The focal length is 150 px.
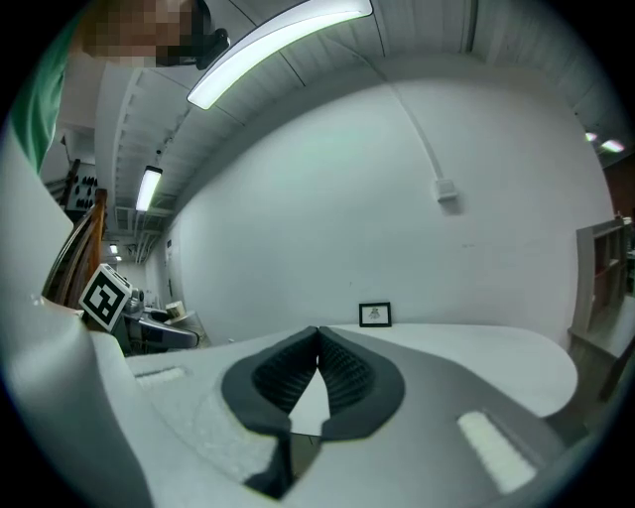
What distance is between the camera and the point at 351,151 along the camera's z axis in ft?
2.42

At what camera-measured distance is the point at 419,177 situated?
0.60 meters

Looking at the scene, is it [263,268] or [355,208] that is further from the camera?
[263,268]

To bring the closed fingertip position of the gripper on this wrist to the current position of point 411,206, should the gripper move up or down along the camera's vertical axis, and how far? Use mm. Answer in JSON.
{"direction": "up", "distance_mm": 271}

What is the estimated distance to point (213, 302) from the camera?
1.28m

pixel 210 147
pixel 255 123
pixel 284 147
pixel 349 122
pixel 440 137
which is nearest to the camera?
pixel 440 137

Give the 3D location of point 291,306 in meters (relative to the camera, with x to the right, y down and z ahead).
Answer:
(-0.175, 0.326, 0.887)

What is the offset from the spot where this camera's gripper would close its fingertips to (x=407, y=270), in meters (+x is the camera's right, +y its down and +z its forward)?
(0.408, 0.025, 0.522)

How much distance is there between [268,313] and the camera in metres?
0.97

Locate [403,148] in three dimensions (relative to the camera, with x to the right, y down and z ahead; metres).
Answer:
(0.433, -0.544, 0.624)

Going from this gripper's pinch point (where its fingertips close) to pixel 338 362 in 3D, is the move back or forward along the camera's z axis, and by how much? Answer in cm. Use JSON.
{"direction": "back", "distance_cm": 2.6}

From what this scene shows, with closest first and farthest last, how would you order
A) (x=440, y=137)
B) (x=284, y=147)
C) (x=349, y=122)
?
1. (x=440, y=137)
2. (x=349, y=122)
3. (x=284, y=147)

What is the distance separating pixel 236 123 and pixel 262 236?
4.241 feet

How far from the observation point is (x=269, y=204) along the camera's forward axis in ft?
3.19

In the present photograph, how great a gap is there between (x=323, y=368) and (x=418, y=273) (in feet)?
2.23

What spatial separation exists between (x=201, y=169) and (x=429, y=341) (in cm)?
263.8

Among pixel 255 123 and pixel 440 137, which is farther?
pixel 255 123

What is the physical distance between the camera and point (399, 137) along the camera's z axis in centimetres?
62.8

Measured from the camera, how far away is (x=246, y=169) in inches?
43.12

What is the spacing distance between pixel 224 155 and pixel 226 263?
1155 mm

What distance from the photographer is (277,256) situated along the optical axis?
0.93 m

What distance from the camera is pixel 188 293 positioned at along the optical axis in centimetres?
159.5

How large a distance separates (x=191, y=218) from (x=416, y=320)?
2.39 meters

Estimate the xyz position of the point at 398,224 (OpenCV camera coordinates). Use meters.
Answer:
(0.368, -0.134, 0.649)

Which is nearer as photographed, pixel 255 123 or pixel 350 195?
pixel 350 195

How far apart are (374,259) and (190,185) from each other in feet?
8.39

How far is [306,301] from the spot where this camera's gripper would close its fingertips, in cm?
77.5
